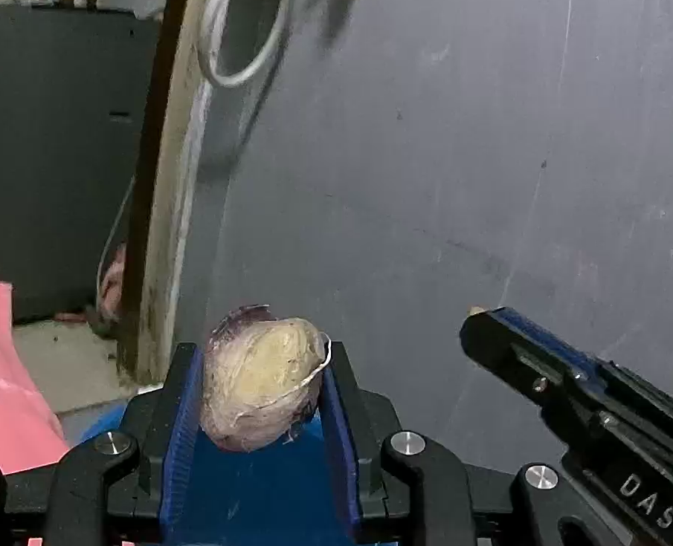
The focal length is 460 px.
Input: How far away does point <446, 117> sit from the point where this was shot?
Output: about 62.9 centimeters
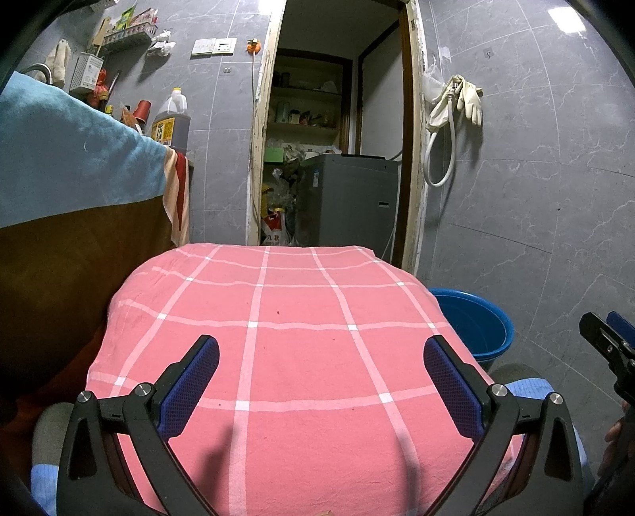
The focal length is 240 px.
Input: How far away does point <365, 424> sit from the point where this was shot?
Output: about 13.8 centimeters
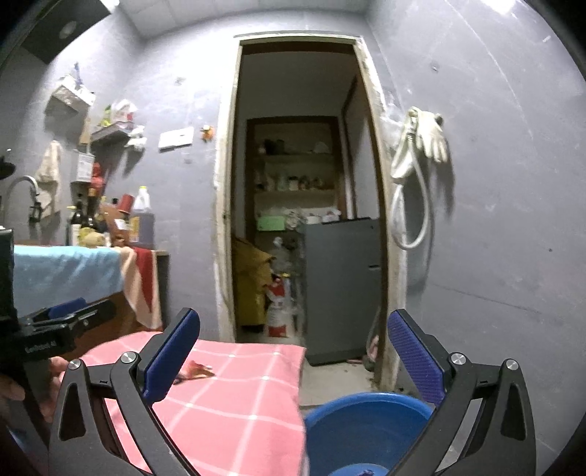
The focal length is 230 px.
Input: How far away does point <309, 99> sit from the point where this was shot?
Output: about 185.5 centimeters
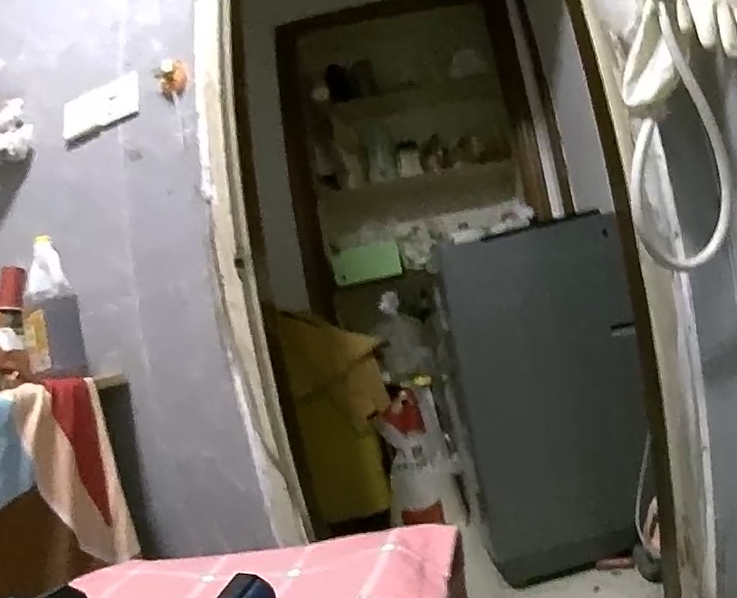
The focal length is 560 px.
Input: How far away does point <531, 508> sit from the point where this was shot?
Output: about 118.4 centimeters
